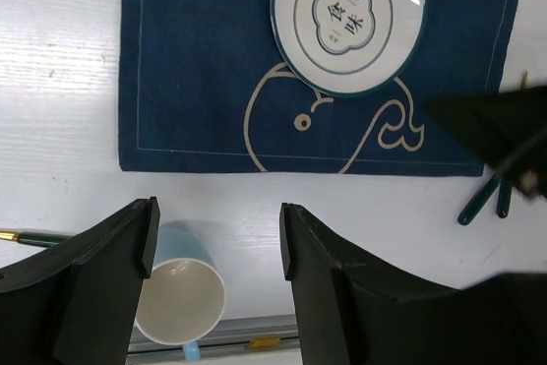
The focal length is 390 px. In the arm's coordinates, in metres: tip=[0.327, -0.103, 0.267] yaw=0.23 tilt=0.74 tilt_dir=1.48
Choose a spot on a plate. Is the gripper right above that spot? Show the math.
Plate: at (348, 10)
Where the gripper would land: (158, 136)
Gap right in the picture ≈ 0.203 m
Gap up in the picture ≈ 0.132 m
Picture right, in the arm's axes = (cos(yaw), sin(yaw)) = (cos(0.23), sin(0.23)) = (0.974, 0.228)
Picture up, in the arm's axes = (-sin(yaw), cos(yaw)) = (-0.228, 0.974)
Move = gap right × picture right + gap up × picture up = 0.203 × (0.974, 0.228) + 0.132 × (-0.228, 0.974) = (0.168, 0.175) m
New position = tip + move = (0.327, -0.103) + (0.168, 0.175) = (0.495, 0.072) m
Length of the move = √(0.168² + 0.175²) = 0.243 m
Lined up (within 0.02 m)? 0.243 ≥ 0.02, so no
